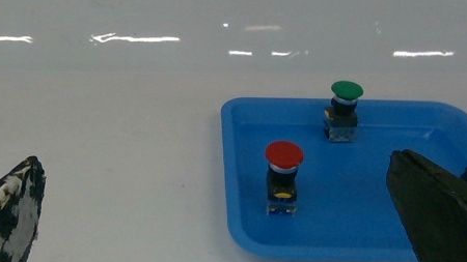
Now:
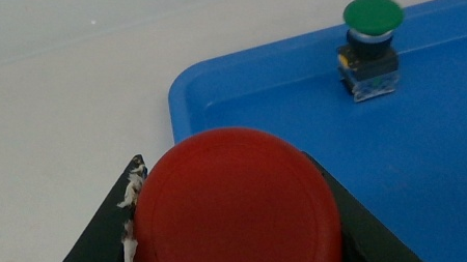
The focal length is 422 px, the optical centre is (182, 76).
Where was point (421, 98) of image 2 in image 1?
[367, 149]
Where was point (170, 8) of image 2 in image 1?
[224, 70]
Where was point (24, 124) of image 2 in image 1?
[120, 108]
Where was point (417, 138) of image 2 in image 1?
[359, 166]
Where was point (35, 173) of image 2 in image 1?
[127, 133]
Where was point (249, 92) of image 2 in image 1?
[267, 123]
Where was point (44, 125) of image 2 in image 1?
[133, 111]
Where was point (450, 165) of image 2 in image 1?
[373, 182]
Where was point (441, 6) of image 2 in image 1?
[391, 104]
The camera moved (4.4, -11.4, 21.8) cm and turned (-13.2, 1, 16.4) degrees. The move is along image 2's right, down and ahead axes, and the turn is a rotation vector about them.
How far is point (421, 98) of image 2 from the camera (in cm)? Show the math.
Match in image 1: (367, 149)
Lens distortion: small
Without the rotation = (367, 149) rotated by (13.2, -1, -16.4) degrees = (358, -2)
Parallax in y = -2 − 98 = -100 px
Pixels from centre = -2 − 76 = -78 px
Depth = (focal length × move down − pixels from centre × move ahead) ÷ parallax = (422 × (-11.4) − (-78) × 21.8) ÷ (-100) = (-4810.8 − (-1700.4)) ÷ (-100) = -3110.4 ÷ (-100) = 31.1 cm
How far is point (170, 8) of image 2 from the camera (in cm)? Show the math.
Match in image 1: (224, 70)
Lens distortion: small
Without the rotation = (224, 70) rotated by (13.2, -1, -16.4) degrees = (200, -39)
Parallax in y = -39 − 8 = -47 px
Pixels from centre = -39 − 76 = -115 px
Depth = (focal length × move down − pixels from centre × move ahead) ÷ parallax = (422 × (-11.4) − (-115) × 21.8) ÷ (-47) = (-4810.8 − (-2507)) ÷ (-47) = -2303.8 ÷ (-47) = 49.0 cm
